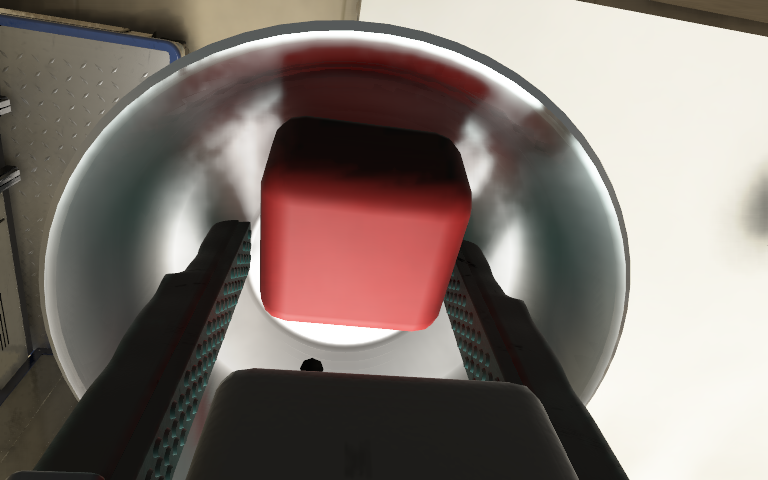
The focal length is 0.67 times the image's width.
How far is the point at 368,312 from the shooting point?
13.5 centimetres

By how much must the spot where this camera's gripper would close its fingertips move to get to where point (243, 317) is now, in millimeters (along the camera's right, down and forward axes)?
(-35, 22, 4)

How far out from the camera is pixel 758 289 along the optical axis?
1.582 feet

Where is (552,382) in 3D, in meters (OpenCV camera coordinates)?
(0.034, 0.029, 0.104)

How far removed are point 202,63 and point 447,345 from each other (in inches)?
4.69

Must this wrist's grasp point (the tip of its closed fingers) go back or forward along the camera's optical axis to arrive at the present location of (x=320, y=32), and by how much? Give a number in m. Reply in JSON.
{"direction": "back", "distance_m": 0.064}

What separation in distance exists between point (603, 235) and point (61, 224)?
130 mm

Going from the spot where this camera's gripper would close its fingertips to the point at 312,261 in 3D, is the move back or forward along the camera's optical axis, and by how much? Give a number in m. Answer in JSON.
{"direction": "back", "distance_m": 0.044}

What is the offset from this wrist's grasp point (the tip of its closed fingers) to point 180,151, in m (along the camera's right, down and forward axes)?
(-0.043, -0.028, -0.030)

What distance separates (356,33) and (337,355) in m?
0.114

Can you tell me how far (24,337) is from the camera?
1.198 m

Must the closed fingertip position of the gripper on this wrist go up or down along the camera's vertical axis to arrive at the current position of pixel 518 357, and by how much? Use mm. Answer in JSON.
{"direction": "down", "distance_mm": 21}

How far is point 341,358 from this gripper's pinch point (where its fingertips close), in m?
0.041

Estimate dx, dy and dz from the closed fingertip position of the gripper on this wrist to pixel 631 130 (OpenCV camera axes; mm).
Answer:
(205, -89, 237)

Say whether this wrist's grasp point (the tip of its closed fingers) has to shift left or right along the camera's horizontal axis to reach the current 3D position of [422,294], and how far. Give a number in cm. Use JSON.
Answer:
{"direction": "right", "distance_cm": 2.1}

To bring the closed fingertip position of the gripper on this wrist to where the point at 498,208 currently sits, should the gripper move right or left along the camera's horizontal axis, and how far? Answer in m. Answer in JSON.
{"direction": "right", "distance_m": 0.046}

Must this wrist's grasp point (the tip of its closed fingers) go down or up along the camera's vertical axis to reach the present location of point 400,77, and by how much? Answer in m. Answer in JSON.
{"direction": "up", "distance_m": 0.045}

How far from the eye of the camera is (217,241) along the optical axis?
14.4 centimetres

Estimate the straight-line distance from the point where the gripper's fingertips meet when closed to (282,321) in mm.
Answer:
34

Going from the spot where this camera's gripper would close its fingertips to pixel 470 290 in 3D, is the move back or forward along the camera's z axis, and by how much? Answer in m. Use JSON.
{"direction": "back", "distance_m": 0.032}
